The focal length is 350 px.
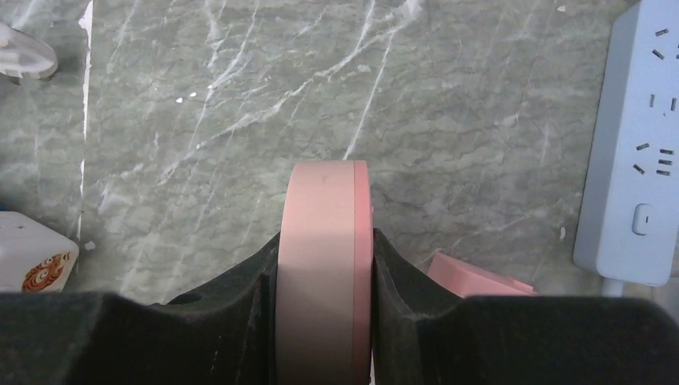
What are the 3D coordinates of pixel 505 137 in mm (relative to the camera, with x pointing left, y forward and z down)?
(-109, 236, -36)

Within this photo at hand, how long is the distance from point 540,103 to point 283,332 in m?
0.23

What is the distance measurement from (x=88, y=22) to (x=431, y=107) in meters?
0.25

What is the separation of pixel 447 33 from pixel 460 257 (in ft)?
0.51

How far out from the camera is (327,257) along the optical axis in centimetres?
10.5

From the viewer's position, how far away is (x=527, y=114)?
236mm

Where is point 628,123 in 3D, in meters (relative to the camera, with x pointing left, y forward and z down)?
(-0.170, 0.206, -0.041)

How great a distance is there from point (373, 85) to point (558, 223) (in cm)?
15.7

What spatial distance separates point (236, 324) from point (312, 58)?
213mm

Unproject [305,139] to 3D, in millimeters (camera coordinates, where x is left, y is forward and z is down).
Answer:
(28, 242, -35)

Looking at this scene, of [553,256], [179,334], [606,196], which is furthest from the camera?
[553,256]

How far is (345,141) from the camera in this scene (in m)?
0.24

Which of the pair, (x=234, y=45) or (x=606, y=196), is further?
(x=234, y=45)

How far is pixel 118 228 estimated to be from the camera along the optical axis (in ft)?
0.81

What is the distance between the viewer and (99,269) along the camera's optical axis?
0.805ft

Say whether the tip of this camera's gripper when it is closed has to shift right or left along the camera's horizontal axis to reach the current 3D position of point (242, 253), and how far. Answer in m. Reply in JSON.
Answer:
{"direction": "left", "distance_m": 0.066}

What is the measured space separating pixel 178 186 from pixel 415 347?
0.771ft

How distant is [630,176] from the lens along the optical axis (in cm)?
20.5

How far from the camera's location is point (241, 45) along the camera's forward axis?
0.24 meters

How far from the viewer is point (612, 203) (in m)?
0.20

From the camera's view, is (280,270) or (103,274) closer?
(280,270)

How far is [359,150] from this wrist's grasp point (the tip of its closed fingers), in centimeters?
10.3

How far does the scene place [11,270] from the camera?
19.8cm

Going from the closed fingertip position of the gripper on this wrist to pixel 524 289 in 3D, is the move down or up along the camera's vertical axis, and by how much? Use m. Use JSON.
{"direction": "down", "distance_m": 0.034}

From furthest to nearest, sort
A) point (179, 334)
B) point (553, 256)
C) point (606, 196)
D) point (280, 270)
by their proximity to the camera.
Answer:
point (553, 256)
point (606, 196)
point (280, 270)
point (179, 334)

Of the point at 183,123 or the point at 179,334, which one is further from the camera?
the point at 183,123

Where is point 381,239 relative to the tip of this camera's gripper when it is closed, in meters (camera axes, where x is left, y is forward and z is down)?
(-0.019, -0.024, -0.001)
